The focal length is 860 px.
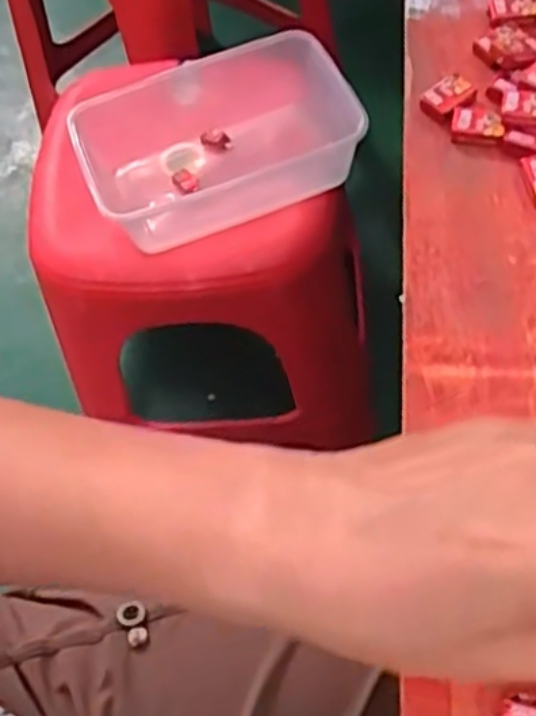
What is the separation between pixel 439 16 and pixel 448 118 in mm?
75

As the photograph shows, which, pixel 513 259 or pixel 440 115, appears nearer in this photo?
pixel 513 259

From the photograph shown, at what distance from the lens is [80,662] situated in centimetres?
39.2

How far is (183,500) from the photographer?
0.250 m

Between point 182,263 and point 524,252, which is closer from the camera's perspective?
point 524,252

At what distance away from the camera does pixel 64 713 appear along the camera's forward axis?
0.380 meters

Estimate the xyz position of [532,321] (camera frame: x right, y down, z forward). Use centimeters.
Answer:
(11.1, -1.5, 35.3)

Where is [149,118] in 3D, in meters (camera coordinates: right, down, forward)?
(-0.112, -0.229, 0.819)

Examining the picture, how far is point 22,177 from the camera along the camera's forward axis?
1.274m

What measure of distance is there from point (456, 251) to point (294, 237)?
1.377ft

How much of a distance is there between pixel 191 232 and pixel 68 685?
18.18 inches

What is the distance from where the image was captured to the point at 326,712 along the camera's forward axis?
1.199ft

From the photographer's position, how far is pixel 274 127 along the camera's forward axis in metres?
0.836

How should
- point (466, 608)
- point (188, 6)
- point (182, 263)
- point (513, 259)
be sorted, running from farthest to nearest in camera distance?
point (188, 6) > point (182, 263) > point (513, 259) > point (466, 608)

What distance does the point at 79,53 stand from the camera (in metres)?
1.289

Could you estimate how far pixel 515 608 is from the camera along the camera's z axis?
0.715ft

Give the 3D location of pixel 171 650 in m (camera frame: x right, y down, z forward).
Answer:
(-0.042, 0.129, 0.388)

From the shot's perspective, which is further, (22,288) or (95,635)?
(22,288)

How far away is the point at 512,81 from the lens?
0.401m

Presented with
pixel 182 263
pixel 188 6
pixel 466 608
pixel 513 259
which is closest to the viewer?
pixel 466 608

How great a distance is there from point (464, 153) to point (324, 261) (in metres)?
0.355

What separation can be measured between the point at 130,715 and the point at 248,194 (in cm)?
47.5

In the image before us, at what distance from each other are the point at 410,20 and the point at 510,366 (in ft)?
0.700
